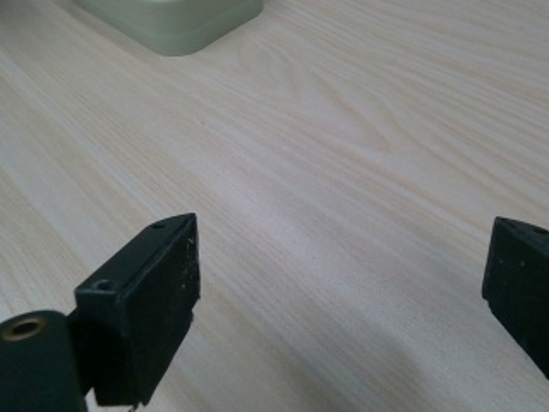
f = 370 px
As the crow flies, the spot at (380, 393) to the green dish at (174, 21) is 0.214 m.
As the crow flies, the spot at (544, 33) to the spot at (496, 323) is 0.202 m.
As the crow flies, the spot at (76, 28) to the spot at (198, 172) is 0.150 m.
